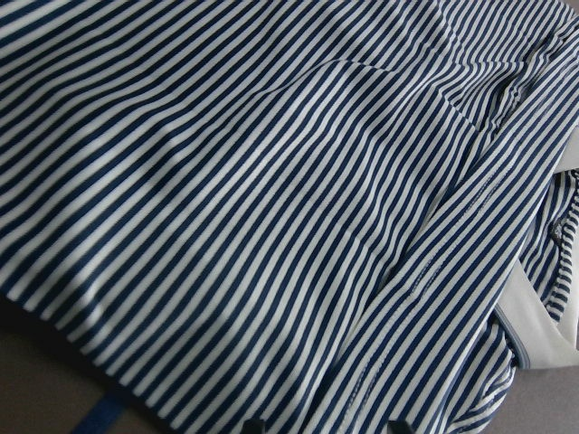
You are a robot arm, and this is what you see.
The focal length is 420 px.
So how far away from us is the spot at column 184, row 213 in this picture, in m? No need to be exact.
0.18 m

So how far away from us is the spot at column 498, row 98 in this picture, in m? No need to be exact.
0.30 m

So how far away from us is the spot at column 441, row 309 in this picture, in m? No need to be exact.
0.22 m

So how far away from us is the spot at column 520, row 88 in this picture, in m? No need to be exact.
0.31 m

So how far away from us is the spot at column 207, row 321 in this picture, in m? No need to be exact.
0.17 m

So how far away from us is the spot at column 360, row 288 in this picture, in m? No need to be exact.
0.21 m

